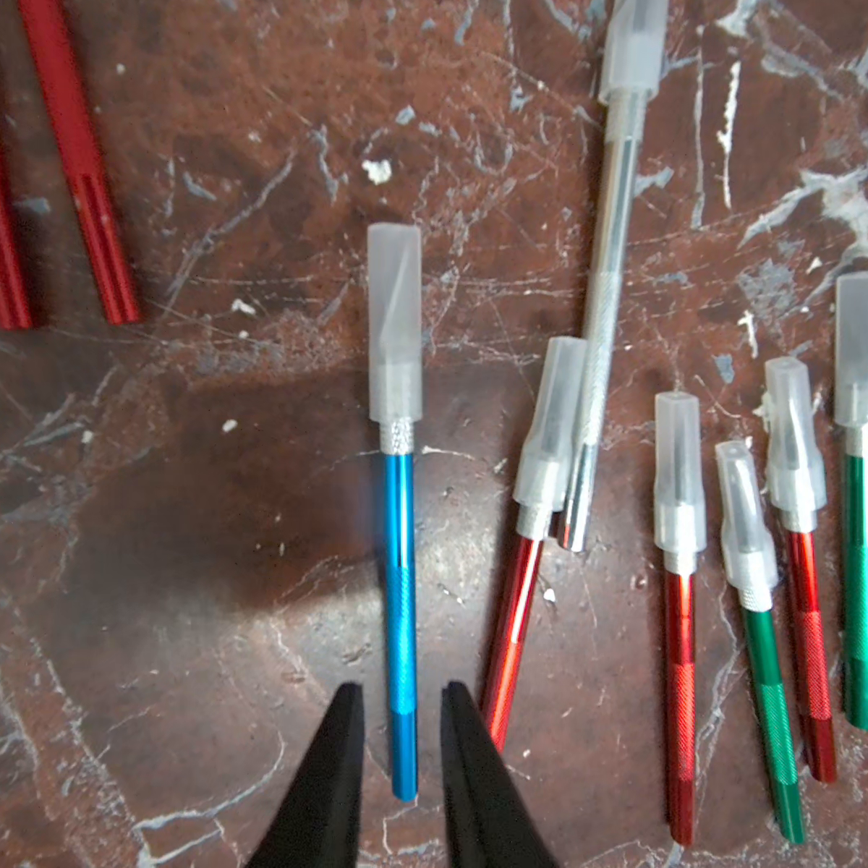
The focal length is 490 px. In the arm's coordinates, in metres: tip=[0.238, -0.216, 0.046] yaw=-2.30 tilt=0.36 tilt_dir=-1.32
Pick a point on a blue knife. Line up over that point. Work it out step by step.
Blue knife: pixel (398, 600)
Where the gripper would land: (373, 610)
Offset right in the image ≈ 0.006 m
Offset up in the image ≈ 0.005 m
Image right, in the arm's axes = (cos(yaw), sin(yaw)) = (cos(-2.30), sin(-2.30)) = (-0.666, -0.746)
Image up, in the arm's axes = (-sin(yaw), cos(yaw)) = (0.746, -0.666)
Move = offset right × image right + offset up × image up = 0.006 × (-0.666, -0.746) + 0.005 × (0.746, -0.666) = (0.000, -0.008) m
Target = tip + move = (0.238, -0.216) + (0.000, -0.008) = (0.238, -0.224) m
Distance to move = √(0.000² + (-0.008)²) = 0.008 m
Lined up before moving (within 0.02 m)? 0.008 < 0.02, so yes
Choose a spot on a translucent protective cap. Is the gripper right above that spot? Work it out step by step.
Translucent protective cap: pixel (394, 322)
Where the gripper would land: (373, 610)
Offset right in the image ≈ 0.005 m
Offset up in the image ≈ 0.070 m
Image right, in the arm's axes = (cos(yaw), sin(yaw)) = (cos(-2.30), sin(-2.30)) = (-0.666, -0.746)
Image up, in the arm's axes = (-sin(yaw), cos(yaw)) = (0.746, -0.666)
Move = offset right × image right + offset up × image up = 0.005 × (-0.666, -0.746) + 0.070 × (0.746, -0.666) = (0.049, -0.050) m
Target = tip + move = (0.238, -0.216) + (0.049, -0.050) = (0.287, -0.266) m
Distance to move = √(0.049² + (-0.050)²) = 0.070 m
Lined up (within 0.02 m)? 0.070 ≥ 0.02, so no
